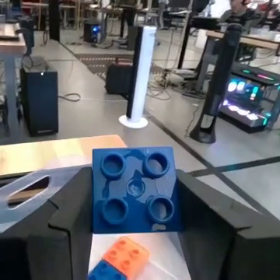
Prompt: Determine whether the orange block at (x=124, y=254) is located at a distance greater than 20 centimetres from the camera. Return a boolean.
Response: true

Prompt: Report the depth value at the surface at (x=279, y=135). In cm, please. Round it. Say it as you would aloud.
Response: two hundred sixty-five centimetres

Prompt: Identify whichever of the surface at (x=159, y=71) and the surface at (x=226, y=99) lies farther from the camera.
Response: the surface at (x=159, y=71)

